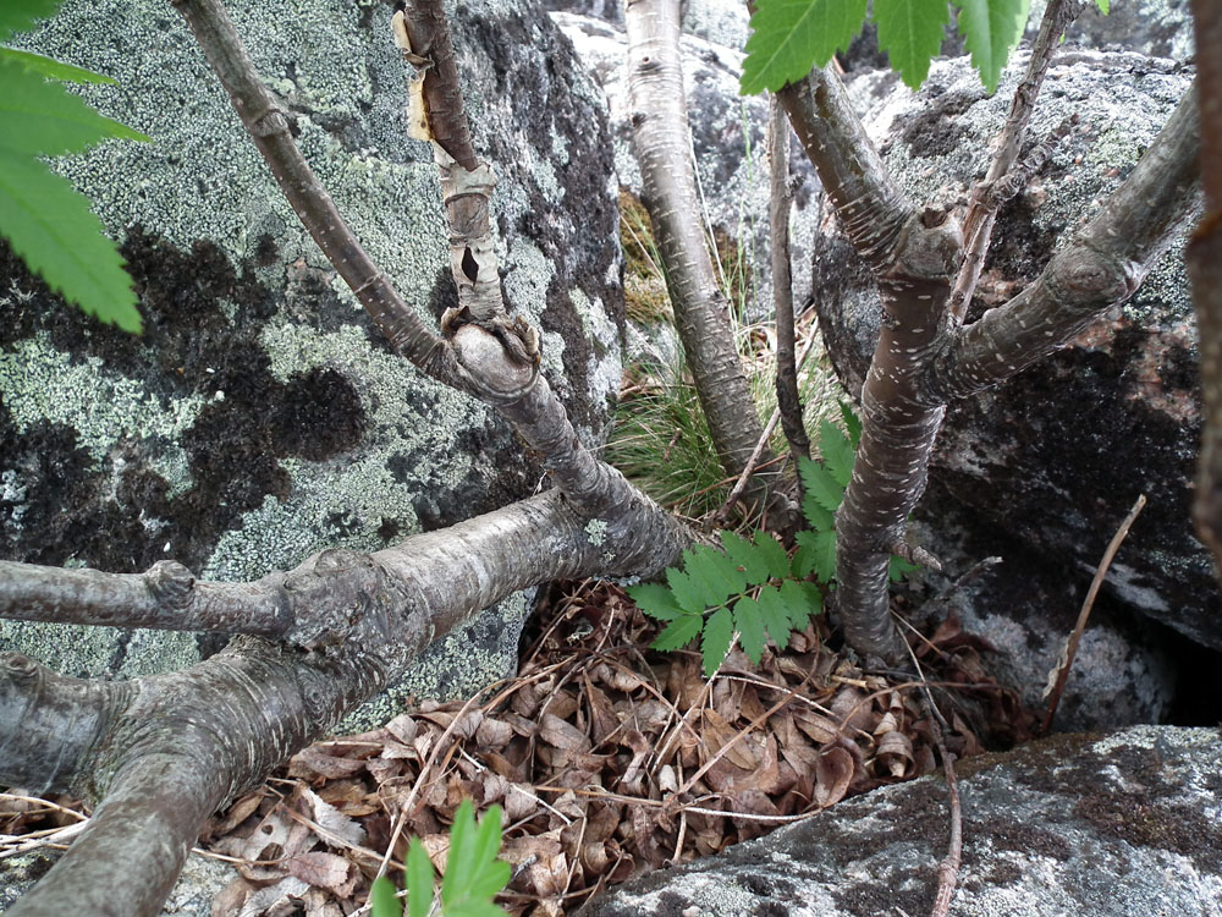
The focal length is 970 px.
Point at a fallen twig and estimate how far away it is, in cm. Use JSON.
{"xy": [1084, 616], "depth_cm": 68.2}
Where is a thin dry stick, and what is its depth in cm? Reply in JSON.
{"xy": [782, 284], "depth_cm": 82.3}
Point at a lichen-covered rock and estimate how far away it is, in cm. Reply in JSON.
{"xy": [1078, 391], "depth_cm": 68.6}
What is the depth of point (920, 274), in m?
0.48
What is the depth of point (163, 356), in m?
0.68
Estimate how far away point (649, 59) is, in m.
0.96
